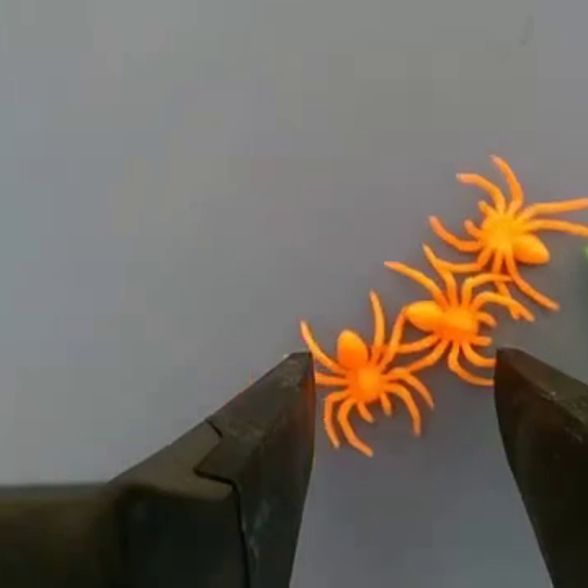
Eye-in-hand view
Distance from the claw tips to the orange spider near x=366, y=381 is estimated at 0.4 inches.
